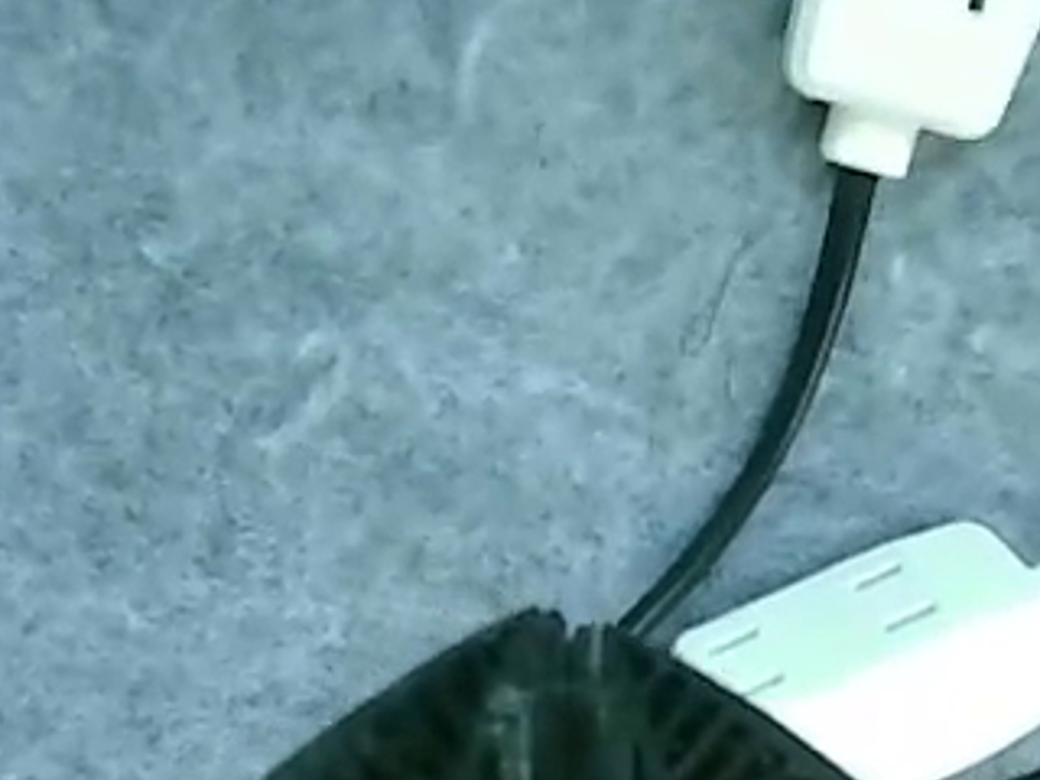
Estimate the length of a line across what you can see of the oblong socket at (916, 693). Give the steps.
Real span: about 3.4 cm
Edge pixels: (855, 557), (953, 773)
Span in the image = sqrt((953 - 855)^2 + (773 - 557)^2) = 237 px
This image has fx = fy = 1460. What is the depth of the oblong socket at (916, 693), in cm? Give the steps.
Distance from the camera = focal length * real span / span in the image = 1460 * 3.4 / 237 = 20.9 cm
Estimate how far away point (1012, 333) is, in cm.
20.8
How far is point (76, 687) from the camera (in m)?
0.214
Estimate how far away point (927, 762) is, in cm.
20.9
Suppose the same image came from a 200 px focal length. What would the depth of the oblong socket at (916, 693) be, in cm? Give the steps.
Distance from the camera = focal length * real span / span in the image = 200 * 3.4 / 237 = 2.9 cm
